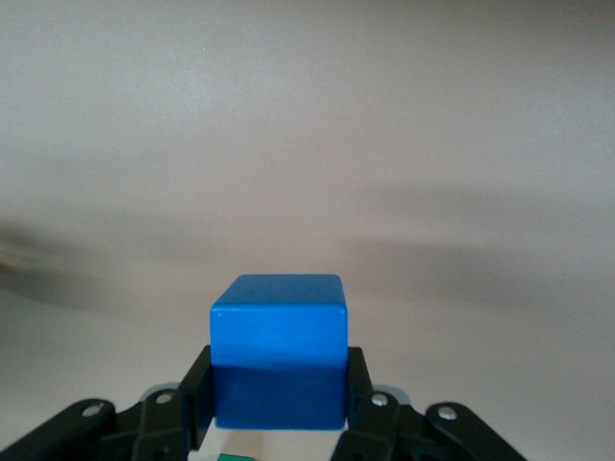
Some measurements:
(1) In the actual world, the spot at pixel (531, 291) is how far from the blue block at (279, 356)? I need it in centimeters.
Solution: approximately 37.3 centimeters
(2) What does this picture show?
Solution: It shows a black gripper with a blue block held between its fingers, in front of a pale, mostly empty surface.
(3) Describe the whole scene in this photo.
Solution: A black two-fingered gripper at the bottom of the view is holding a bright blue block between its fingers. Behind it is a plain, pale greyish surface with soft shadows and faint reflections. A small bit of something green shows at the bottom edge, below the block.
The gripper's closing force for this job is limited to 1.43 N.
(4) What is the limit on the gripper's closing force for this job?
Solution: The closing force is limited to 1.43 N.
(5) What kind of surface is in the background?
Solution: A plain, pale greyish surface
